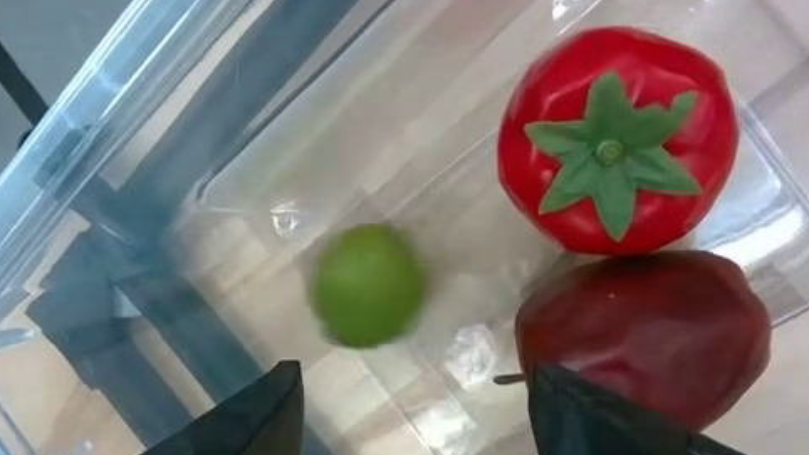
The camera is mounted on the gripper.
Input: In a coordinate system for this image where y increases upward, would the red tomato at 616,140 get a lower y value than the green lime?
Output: no
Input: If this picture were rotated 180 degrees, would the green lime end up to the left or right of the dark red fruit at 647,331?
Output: right
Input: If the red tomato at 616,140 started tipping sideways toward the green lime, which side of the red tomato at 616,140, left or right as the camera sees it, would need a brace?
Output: left
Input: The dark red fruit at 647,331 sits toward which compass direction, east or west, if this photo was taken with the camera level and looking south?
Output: west
